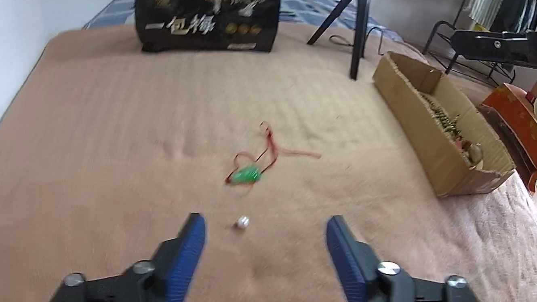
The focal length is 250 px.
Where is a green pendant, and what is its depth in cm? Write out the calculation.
Pixel: (247, 175)
Endpoints: (232, 175), (260, 173)
Size in pixels = sqrt((260 - 232)^2 + (175 - 173)^2) = 28 px
Real size ≈ 2.7 cm
Depth = focal length * real size / size in pixels = 250 * 2.7 / 28 = 24.1 cm
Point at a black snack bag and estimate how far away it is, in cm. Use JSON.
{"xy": [186, 9], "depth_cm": 33.0}
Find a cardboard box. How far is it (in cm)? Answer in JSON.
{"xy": [399, 74], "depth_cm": 31.0}
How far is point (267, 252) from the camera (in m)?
0.19
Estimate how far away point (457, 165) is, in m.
0.22
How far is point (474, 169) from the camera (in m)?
0.20
